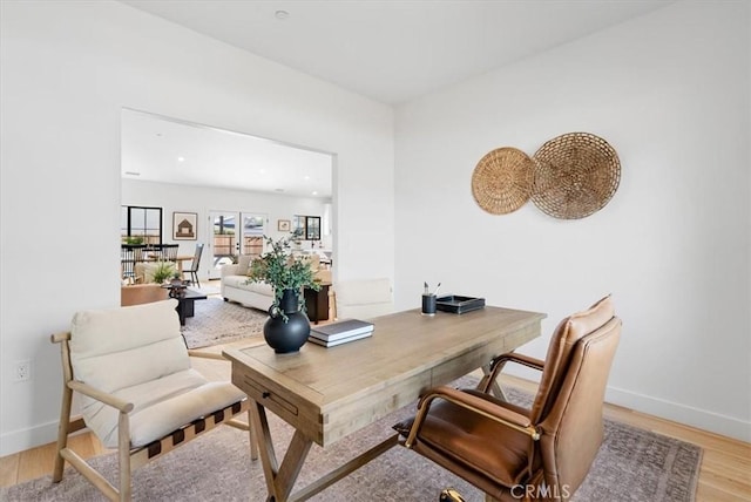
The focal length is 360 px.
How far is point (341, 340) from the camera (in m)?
1.646
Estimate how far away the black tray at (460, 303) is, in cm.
236.9
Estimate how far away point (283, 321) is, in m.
1.481
